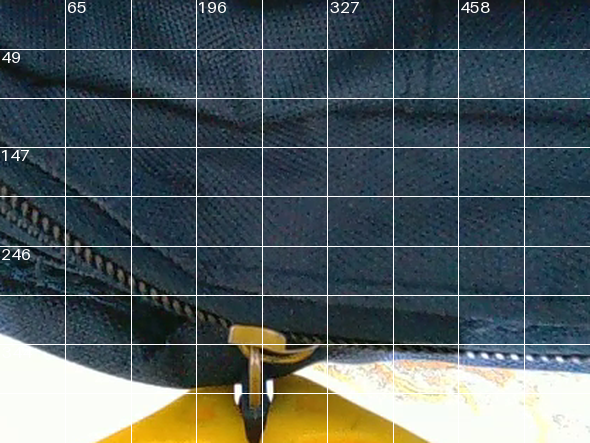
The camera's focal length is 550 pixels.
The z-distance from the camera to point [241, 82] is 85 mm.
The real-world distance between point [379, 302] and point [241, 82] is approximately 40 mm.
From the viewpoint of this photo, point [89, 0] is 86 mm away.
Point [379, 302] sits 86 mm from the camera.
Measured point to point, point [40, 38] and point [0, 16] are 7 mm apart.
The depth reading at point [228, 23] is 85 mm.
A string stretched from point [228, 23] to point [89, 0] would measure 23 mm.
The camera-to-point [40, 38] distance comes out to 85 mm.
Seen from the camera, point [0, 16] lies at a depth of 84 mm.
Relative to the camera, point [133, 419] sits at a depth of 137 mm.
